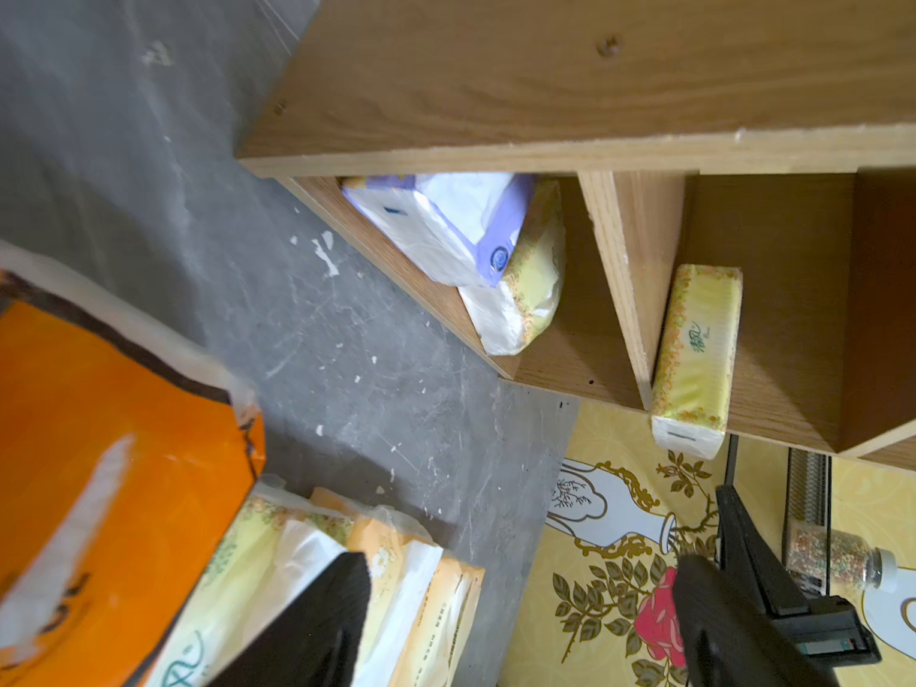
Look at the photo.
Operator: Could the gripper sweep through the whole left half of the photo and hit the cream tissue pack at pixel 701,323?
Robot: no
Operator: To close the sideways distance to the orange pack at pixel 102,430, should the arm shift left or right as seen by the wrist camera?
Robot: left
